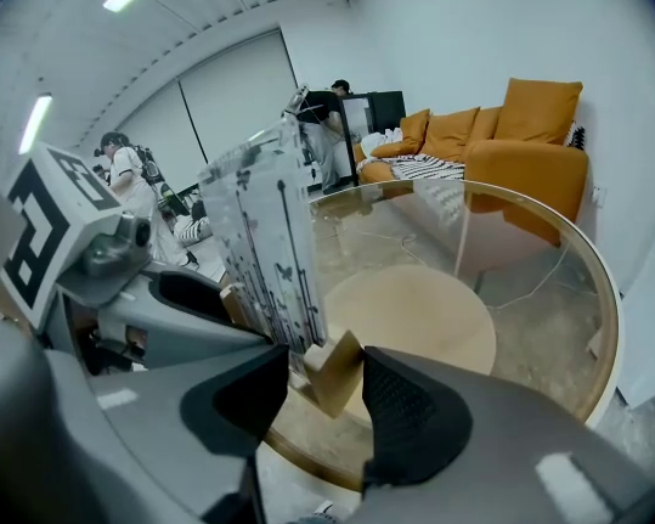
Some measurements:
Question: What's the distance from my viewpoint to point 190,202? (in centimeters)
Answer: 242.6 cm

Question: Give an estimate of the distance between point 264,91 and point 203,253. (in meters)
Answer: 2.276 m

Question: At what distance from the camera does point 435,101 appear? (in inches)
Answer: 38.9 in

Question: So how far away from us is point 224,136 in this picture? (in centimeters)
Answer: 213.7 cm

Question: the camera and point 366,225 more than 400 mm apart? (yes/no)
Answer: yes

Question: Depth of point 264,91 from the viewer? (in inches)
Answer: 73.0 in

